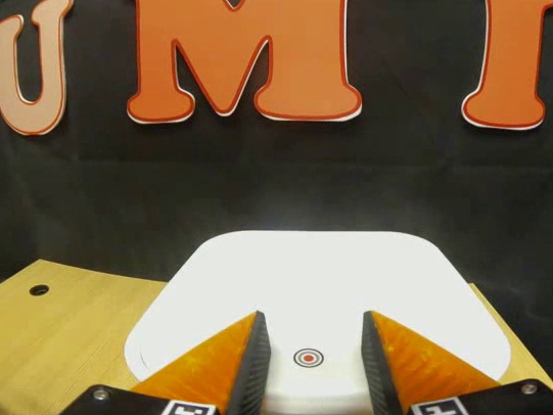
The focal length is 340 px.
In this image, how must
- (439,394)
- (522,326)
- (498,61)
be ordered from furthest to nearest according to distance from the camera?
(522,326), (498,61), (439,394)

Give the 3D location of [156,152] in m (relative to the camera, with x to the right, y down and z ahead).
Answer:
(-0.183, -0.090, 0.469)

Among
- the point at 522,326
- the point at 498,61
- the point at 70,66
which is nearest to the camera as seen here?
the point at 498,61

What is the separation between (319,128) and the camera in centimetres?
41.9

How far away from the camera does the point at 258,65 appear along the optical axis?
0.38 metres

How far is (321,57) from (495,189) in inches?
13.66

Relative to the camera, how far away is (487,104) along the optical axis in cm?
36.5

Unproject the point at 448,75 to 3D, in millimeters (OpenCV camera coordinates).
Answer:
(223, -195, 355)

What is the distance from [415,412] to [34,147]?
2.295 ft

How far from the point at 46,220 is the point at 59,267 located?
14.7cm

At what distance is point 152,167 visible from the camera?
1.590 feet

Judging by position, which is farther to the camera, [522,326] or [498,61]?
[522,326]

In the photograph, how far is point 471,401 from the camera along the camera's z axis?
0.06 m

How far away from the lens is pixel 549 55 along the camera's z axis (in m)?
0.30

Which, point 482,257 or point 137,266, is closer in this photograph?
point 482,257

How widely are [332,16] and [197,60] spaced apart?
0.18 metres

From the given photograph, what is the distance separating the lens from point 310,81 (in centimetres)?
38.2

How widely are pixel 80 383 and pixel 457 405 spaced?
483 mm

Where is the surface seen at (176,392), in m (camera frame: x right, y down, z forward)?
(-0.034, 0.068, 0.087)

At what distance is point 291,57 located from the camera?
0.37m

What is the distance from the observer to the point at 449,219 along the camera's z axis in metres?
0.47

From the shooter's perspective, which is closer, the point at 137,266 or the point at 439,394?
the point at 439,394

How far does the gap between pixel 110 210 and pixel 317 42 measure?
18.39 inches
